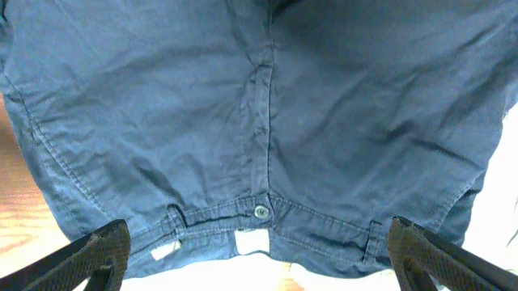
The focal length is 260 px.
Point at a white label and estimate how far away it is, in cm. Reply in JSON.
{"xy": [252, 239], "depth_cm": 29.6}
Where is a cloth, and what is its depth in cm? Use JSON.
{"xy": [290, 117], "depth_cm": 26.1}
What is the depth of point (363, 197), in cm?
26.7
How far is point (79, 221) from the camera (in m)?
0.278
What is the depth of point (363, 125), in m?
0.257
